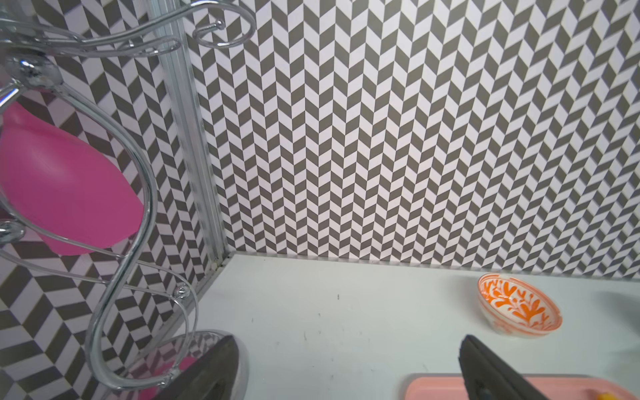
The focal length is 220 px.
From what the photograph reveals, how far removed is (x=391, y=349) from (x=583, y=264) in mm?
523

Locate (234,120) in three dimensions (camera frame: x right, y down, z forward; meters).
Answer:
(-0.201, -0.170, 0.431)

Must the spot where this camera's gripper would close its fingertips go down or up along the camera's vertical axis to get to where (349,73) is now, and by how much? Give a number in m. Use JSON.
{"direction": "up", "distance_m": 0.277}

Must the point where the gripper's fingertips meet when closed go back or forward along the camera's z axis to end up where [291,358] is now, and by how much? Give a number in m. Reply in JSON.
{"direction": "forward", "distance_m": 0.222}

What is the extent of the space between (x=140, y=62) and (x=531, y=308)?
718mm

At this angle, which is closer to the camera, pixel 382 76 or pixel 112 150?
pixel 112 150

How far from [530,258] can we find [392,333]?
402 mm

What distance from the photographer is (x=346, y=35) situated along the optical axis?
0.360 metres

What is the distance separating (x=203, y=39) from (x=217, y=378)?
0.485 metres

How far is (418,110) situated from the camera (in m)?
0.403

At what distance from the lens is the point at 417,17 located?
0.346 metres

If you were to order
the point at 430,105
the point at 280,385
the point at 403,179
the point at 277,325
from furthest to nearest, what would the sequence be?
the point at 403,179
the point at 430,105
the point at 277,325
the point at 280,385

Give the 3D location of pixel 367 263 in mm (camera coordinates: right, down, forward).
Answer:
(66, 107, 528)

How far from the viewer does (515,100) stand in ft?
1.274

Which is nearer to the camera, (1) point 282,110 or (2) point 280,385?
(2) point 280,385

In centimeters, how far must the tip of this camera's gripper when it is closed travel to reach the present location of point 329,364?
26.2

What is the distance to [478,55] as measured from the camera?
363 millimetres

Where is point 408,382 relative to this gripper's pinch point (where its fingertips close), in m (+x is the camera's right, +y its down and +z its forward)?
(0.091, 0.157, 0.202)

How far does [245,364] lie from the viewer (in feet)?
0.984

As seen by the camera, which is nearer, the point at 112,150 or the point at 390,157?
the point at 112,150

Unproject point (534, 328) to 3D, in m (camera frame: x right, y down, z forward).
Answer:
(0.297, 0.161, 0.341)

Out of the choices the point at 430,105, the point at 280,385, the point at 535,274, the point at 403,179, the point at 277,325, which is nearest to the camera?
the point at 280,385

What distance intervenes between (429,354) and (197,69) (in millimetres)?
582

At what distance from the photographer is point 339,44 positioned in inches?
14.41

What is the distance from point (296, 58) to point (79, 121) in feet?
0.983

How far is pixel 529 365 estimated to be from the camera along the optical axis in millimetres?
321

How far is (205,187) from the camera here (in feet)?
1.538
